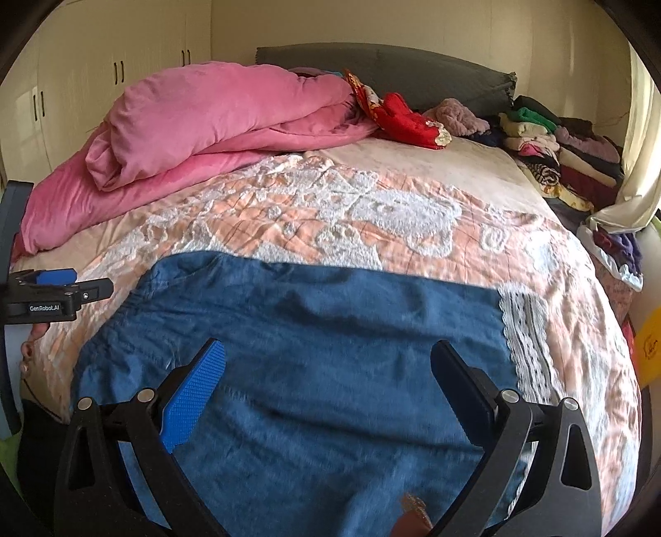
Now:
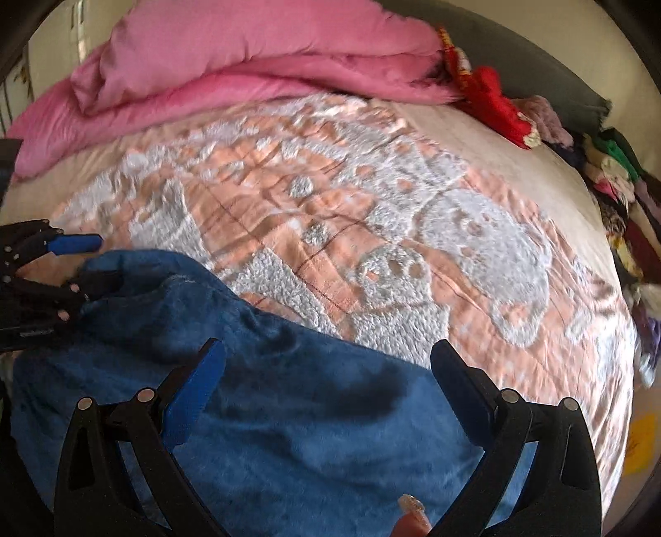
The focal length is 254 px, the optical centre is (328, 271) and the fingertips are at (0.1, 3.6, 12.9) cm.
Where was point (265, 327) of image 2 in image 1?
[275, 265]
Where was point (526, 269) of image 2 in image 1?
[434, 220]
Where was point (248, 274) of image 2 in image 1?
[258, 254]
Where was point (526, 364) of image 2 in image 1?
[446, 264]
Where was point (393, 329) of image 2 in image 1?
[343, 259]
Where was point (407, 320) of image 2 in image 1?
[350, 255]
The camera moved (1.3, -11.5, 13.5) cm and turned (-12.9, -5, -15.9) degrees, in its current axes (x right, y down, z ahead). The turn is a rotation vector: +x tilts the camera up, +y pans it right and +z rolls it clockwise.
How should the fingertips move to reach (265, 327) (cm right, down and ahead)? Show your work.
Same point in image 1: (275, 265)
Lens distortion: small
Corrected for the turn = (275, 265) rotated by (12.9, 5, 15.9) degrees = (308, 196)
Parallax in y = 196 - 327 = -131 px
Pixels from centre = 196 - 271 = -75 px
Depth = (focal length * move down - pixels from centre * move ahead) / parallax = (254 * (-11.5) - (-75) * 13.5) / (-131) = (-2921 - (-1012.5)) / (-131) = -1908.5 / (-131) = 14.6 cm
Right of the camera ≈ -3.7 cm
Down from the camera ≈ 3.4 cm
From the fingertips = (right, down, depth) - fingertips = (-3.7, 3.4, 14.6) - (0.1, 3.6, 12.9) = (-3.8, -0.2, 1.7) cm
Between the fingers? no
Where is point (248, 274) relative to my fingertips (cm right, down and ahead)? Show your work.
Same point in image 1: (258, 254)
Lens distortion: small
Corrected for the turn = (258, 254) rotated by (12.9, 5, 15.9) degrees = (294, 180)
Parallax in y = 180 - 274 = -94 px
Pixels from centre = 180 - 271 = -91 px
Depth = (focal length * move down - pixels from centre * move ahead) / parallax = (254 * (-11.5) - (-91) * 13.5) / (-94) = (-2921 - (-1228.5)) / (-94) = -1692.5 / (-94) = 18.0 cm
Right of the camera ≈ -5.9 cm
Down from the camera ≈ 0.2 cm
From the fingertips = (right, down, depth) - fingertips = (-5.9, 0.2, 18.0) - (0.1, 3.6, 12.9) = (-6.0, -3.4, 5.1) cm
Between the fingers? no
